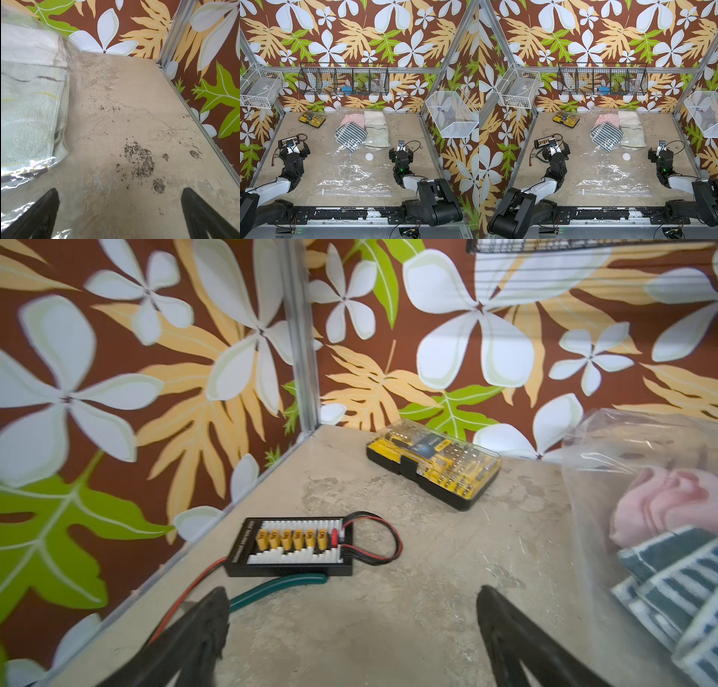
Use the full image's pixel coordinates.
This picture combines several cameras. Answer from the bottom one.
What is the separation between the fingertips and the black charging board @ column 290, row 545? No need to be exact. 0.21 meters
